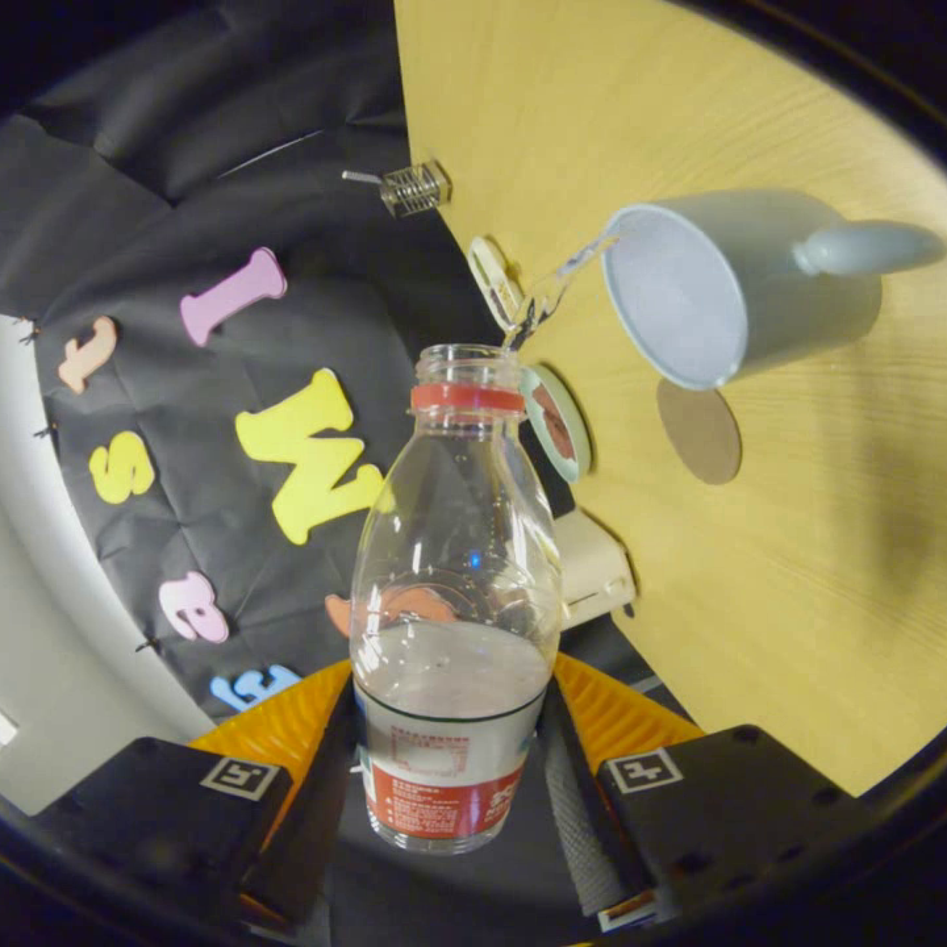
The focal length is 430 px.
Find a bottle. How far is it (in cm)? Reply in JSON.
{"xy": [457, 616], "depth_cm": 10.1}
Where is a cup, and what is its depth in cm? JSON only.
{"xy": [742, 271], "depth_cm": 8.4}
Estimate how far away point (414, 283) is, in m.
0.764
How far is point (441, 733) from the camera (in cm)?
9.9
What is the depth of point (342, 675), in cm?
12.5
